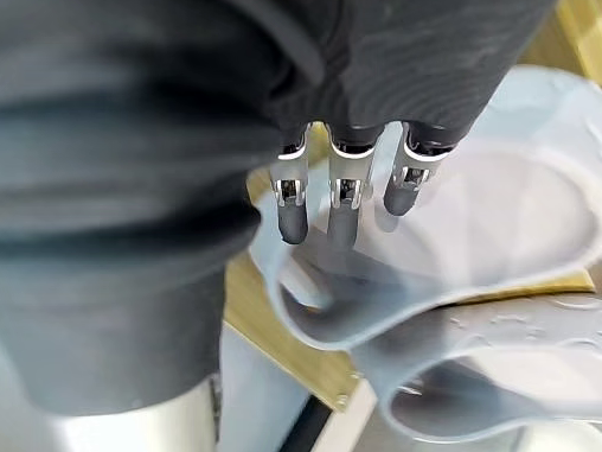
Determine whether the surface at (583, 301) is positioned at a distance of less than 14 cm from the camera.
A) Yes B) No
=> B
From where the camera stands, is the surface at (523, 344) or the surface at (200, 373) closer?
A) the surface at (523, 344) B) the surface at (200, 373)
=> B
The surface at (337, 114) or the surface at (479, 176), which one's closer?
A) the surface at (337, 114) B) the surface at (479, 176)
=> A
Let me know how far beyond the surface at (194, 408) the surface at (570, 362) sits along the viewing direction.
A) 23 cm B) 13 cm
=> B
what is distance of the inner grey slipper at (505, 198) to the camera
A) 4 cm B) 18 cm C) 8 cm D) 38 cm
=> B
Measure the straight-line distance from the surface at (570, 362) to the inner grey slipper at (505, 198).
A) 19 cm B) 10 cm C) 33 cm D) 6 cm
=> B
